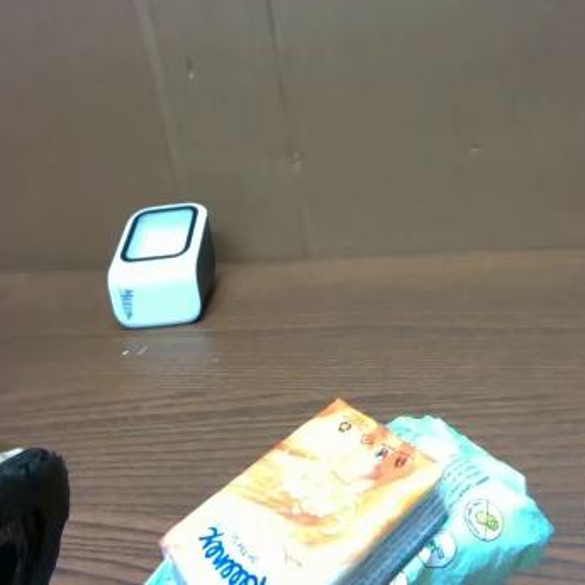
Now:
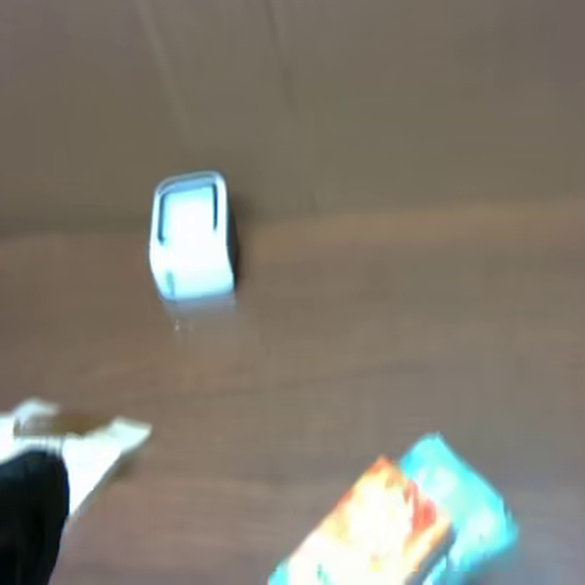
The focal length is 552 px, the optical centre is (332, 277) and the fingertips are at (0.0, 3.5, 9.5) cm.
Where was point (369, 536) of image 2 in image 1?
[305, 493]
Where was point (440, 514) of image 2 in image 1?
[421, 464]
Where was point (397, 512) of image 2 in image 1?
[353, 462]
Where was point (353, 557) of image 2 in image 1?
[275, 521]
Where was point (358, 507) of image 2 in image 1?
[294, 457]
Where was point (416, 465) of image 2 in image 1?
[396, 429]
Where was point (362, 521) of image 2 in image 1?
[296, 474]
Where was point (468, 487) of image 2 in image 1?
[472, 455]
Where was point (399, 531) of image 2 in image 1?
[353, 486]
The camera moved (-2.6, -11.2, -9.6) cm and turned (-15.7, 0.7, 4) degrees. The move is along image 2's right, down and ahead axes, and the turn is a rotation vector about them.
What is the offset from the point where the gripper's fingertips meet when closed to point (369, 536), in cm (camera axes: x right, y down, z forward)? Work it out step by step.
In image 1: (305, 493)
Lens distortion: small
Corrected for the turn = (305, 493) rotated by (15.7, -0.7, -4) degrees = (309, 333)
Disparity in y = 333 − 536 = -203 px
Pixels from centre = 333 − 277 = 56 px
Depth = (focal length × move down − pixels from centre × move ahead) ÷ disparity = (552 × (-11.2) − 56 × (-9.6)) ÷ (-203) = (-6182.4 − (-537.6)) ÷ (-203) = -5644.8 ÷ (-203) = 27.8 cm
Right of the camera = (x − centre x) × depth ÷ focal length = (369 − 332) × 27.8 ÷ 552 = 1.9 cm
Down from the camera = (y − centre y) × depth ÷ focal length = (536 − 277) × 27.8 ÷ 552 = 13.0 cm
Offset = (right, down, depth) − fingertips = (1.9, 13.0, 27.8) − (0.0, 3.5, 9.5) = (1.9, 9.5, 18.3) cm
Between the fingers? no
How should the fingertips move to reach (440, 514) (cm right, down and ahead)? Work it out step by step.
In image 1: (421, 464)
Lens distortion: small
Corrected for the turn = (421, 464) rotated by (15.7, -0.7, -4) degrees = (417, 300)
Disparity in y = 300 − 514 = -214 px
Pixels from centre = 300 − 277 = 23 px
Depth = (focal length × move down − pixels from centre × move ahead) ÷ disparity = (552 × (-11.2) − 23 × (-9.6)) ÷ (-214) = (-6182.4 − (-220.8)) ÷ (-214) = -5961.6 ÷ (-214) = 27.9 cm
Right of the camera = (x − centre x) × depth ÷ focal length = (440 − 332) × 27.9 ÷ 552 = 5.5 cm
Down from the camera = (y − centre y) × depth ÷ focal length = (514 − 277) × 27.9 ÷ 552 = 12.0 cm
Offset = (right, down, depth) − fingertips = (5.5, 12.0, 27.9) − (0.0, 3.5, 9.5) = (5.5, 8.5, 18.4) cm
Between the fingers? no
